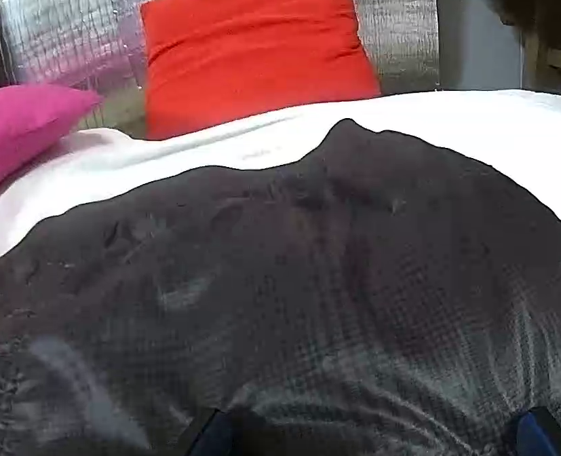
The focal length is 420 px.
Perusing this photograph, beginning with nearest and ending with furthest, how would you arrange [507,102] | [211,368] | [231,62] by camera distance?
[211,368], [507,102], [231,62]

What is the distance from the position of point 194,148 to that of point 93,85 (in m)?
0.514

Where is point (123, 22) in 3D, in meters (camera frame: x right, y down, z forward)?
(-0.354, -0.444, 0.778)

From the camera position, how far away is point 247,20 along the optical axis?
68.1 cm

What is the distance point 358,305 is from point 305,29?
0.646 m

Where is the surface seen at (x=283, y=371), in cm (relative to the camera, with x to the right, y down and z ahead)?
(0.0, 4.1, 11.6)

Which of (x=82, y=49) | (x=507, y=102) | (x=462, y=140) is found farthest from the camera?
(x=82, y=49)

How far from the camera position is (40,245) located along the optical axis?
258mm

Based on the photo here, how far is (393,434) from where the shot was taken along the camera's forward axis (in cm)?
9.5

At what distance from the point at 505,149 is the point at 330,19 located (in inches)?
18.34

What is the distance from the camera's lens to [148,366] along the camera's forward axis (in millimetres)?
128

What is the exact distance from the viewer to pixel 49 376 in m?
0.130

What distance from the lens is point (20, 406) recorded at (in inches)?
4.75

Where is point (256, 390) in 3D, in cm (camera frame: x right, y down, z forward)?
(-0.8, 4.6, 11.4)

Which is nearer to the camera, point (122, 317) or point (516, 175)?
point (122, 317)

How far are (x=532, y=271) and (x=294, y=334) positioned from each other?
0.275 ft

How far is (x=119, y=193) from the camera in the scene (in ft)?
1.512

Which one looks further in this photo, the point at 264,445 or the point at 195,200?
the point at 195,200

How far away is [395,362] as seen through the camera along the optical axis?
0.107 m

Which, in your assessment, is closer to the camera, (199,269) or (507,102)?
(199,269)

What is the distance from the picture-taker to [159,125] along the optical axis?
0.650 metres

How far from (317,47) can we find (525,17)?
0.526m

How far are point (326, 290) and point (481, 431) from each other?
0.225ft
